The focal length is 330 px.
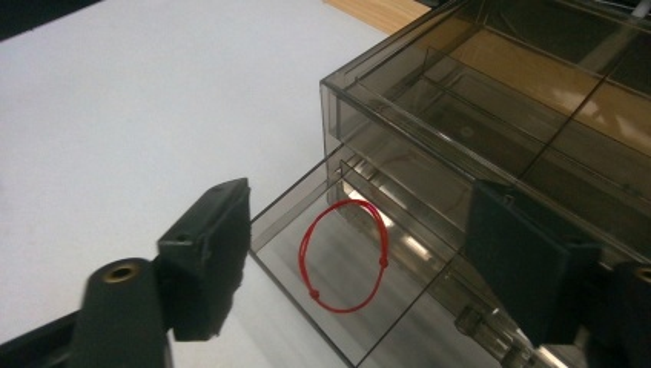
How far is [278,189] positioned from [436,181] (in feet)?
0.431

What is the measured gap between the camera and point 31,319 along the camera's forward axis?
0.633 feet

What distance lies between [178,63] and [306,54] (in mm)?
123

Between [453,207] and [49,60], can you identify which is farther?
[49,60]

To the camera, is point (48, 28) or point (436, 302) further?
point (48, 28)

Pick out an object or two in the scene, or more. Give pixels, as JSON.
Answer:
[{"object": "red string bracelet", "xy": [346, 255]}]

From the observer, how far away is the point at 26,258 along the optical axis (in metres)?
0.214

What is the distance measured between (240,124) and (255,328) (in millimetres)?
157

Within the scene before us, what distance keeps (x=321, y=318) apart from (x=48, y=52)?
381 millimetres

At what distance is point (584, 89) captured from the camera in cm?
18.1

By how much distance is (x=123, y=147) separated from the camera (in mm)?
262

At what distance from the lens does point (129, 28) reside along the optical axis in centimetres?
35.7

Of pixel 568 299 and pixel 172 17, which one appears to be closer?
pixel 568 299

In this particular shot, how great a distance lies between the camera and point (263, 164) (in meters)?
0.247

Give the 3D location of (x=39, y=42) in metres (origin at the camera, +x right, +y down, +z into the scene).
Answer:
(-0.302, -0.150, 0.351)

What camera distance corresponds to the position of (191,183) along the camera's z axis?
0.241 metres

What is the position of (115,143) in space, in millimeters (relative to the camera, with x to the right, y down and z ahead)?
(-167, -32, 266)

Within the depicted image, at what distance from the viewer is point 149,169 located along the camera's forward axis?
250mm
